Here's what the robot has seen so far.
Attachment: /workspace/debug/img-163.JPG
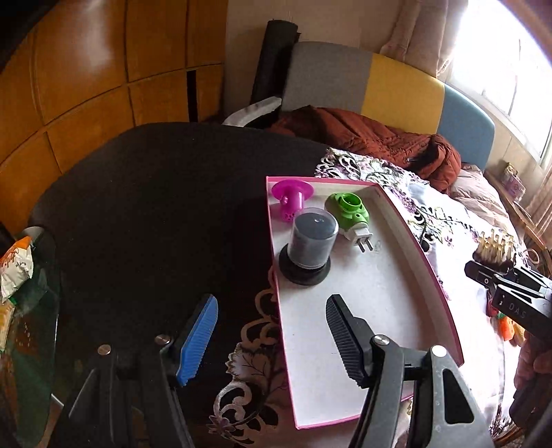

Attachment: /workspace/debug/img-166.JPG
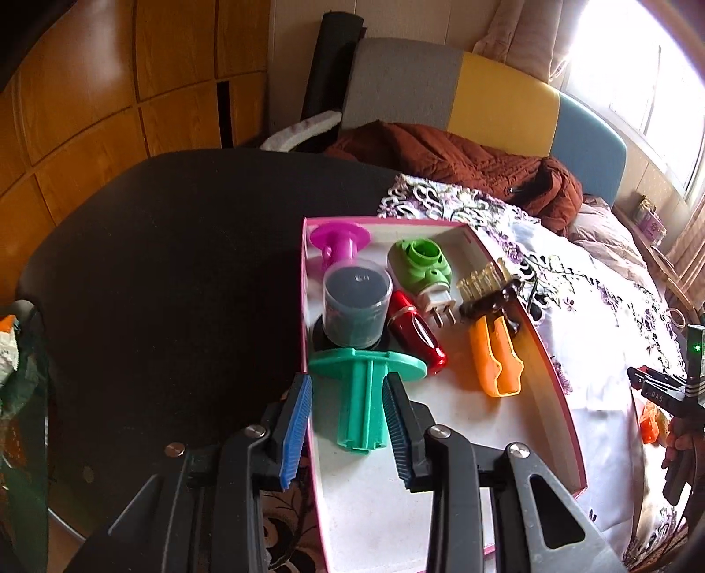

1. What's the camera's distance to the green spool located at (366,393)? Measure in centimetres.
~14.7 cm
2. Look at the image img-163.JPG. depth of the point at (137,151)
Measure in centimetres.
~41.8 cm
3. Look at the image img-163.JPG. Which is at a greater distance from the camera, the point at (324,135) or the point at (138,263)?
The point at (324,135)
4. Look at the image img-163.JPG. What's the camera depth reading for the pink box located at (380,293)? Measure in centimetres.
~21.3 cm
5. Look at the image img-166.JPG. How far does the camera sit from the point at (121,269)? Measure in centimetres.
~24.6 cm
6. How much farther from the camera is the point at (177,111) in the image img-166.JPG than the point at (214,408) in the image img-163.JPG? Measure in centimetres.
47.2 cm
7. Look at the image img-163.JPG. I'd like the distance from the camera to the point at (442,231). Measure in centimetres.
~29.4 cm
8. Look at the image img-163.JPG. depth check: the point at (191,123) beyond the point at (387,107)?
Nope
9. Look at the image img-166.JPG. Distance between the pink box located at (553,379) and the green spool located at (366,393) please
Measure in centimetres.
~15.6 cm
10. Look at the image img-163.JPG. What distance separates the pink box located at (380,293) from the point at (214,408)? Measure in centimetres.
~20.6 cm
